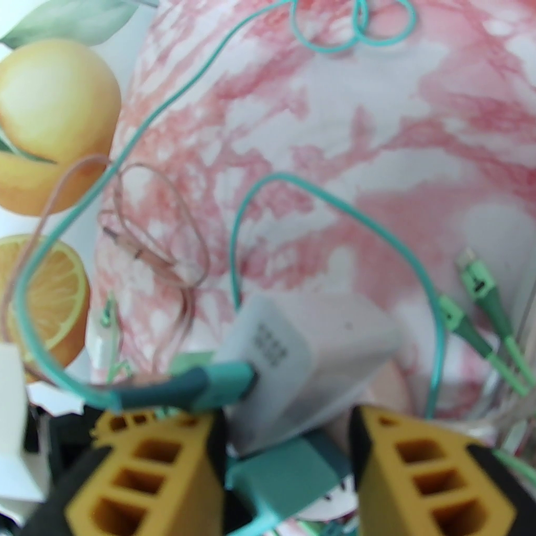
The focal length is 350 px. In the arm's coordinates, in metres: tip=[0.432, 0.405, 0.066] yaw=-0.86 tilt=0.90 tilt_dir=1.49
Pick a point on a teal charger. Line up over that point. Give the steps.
Teal charger: pixel (285, 476)
Spot straight below the gripper: (299, 426)
Error right in the picture: about -0.010 m
Error up in the picture: about -0.023 m
Picture right, in the arm's axes = (cos(yaw), sin(yaw)) = (cos(-0.86), sin(-0.86)) = (0.652, -0.758)
Picture up, in the arm's axes = (-sin(yaw), cos(yaw)) = (0.758, 0.652)
Move = error right * picture right + error up * picture up = -0.010 * (0.652, -0.758) + (-0.023) * (0.758, 0.652) = (-0.024, -0.007) m
Target = tip + move = (0.432, 0.405) + (-0.024, -0.007) = (0.408, 0.398) m
Length of the move = sqrt((-0.024)^2 + (-0.007)^2) = 0.025 m
Lined up before moving (within 0.02 m)? 0.025 >= 0.02, so no
